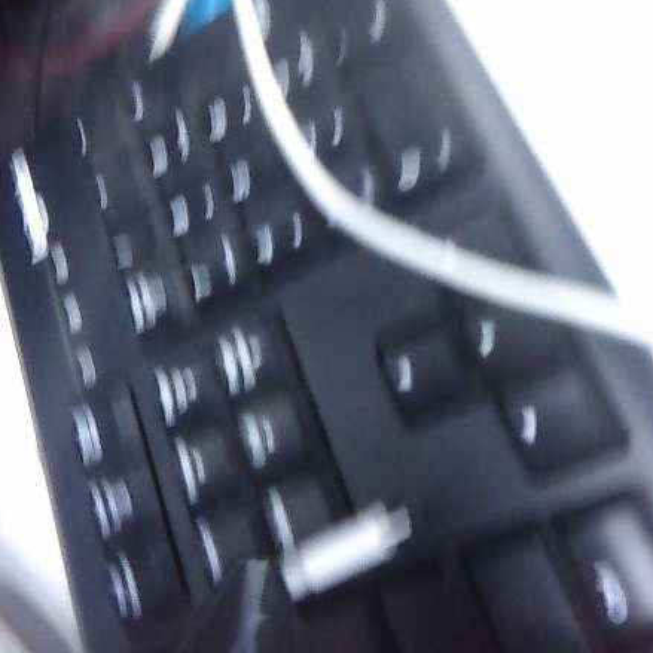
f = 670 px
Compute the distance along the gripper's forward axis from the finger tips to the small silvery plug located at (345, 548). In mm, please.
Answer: 34 mm
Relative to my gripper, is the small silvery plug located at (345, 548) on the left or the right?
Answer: Right
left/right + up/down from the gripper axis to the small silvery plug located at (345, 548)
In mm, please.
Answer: 14 mm to the right and 35 mm down
